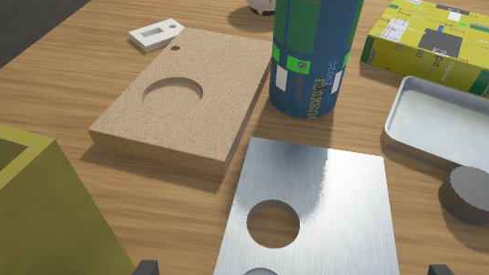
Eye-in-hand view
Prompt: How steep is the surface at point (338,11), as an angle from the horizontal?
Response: 90°

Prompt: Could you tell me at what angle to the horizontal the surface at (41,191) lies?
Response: 90°

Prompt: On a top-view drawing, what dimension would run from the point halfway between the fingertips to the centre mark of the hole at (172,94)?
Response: 19.4 cm

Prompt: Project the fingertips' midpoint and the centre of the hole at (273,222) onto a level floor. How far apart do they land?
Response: 5.2 cm

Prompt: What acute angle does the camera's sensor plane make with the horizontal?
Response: 44°

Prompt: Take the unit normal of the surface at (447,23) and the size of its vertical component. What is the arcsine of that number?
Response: 90°

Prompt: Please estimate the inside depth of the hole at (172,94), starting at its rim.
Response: 0.6 cm

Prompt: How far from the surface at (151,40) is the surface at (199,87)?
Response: 11.8 cm

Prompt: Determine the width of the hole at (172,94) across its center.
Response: 5.4 cm

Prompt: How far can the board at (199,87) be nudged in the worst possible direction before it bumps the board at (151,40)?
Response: 0.5 cm

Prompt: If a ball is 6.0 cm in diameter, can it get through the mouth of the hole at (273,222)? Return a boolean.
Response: false

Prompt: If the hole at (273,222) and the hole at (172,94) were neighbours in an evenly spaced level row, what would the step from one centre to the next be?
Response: 14.8 cm

